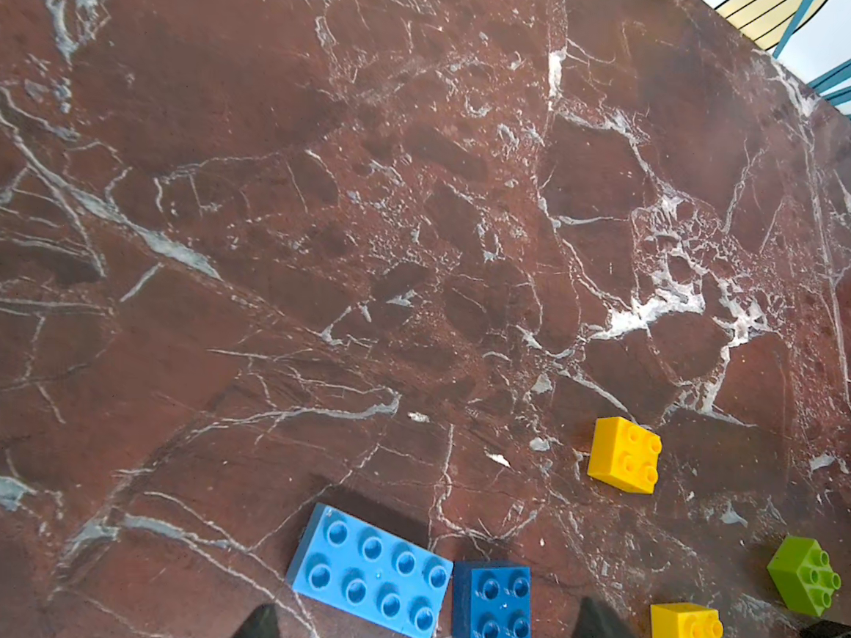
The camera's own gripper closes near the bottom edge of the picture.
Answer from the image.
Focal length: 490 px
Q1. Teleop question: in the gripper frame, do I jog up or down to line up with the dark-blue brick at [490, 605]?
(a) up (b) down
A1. (b)

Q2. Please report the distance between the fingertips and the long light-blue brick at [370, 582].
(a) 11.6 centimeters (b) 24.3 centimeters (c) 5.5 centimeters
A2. (a)

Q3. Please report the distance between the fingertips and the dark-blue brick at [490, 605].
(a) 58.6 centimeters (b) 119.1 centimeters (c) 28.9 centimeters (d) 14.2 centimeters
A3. (d)

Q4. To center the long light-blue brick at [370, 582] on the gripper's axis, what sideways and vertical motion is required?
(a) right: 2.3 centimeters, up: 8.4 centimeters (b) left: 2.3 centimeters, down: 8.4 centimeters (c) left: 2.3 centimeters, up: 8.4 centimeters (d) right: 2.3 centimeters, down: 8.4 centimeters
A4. (b)

